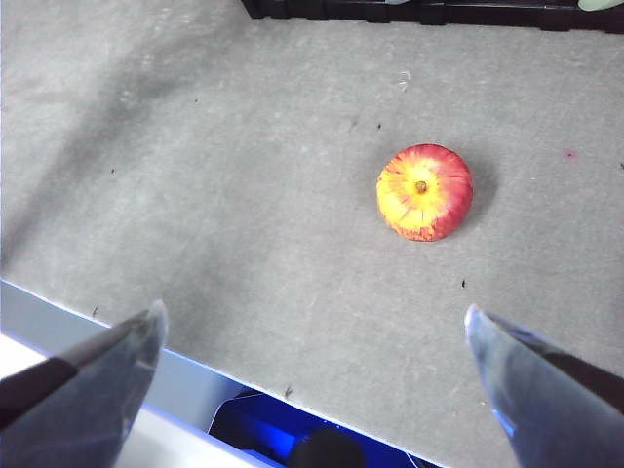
With respect to the gripper tips, the lateral displacement of the apple at 426,191 is 3.0 inches right.
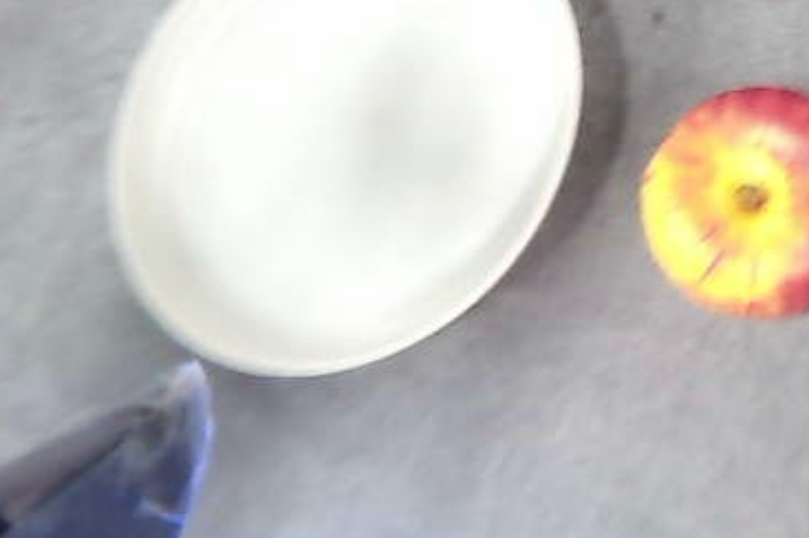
With respect to the gripper tips, the lateral displacement of the plate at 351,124 is 3.3 inches left.
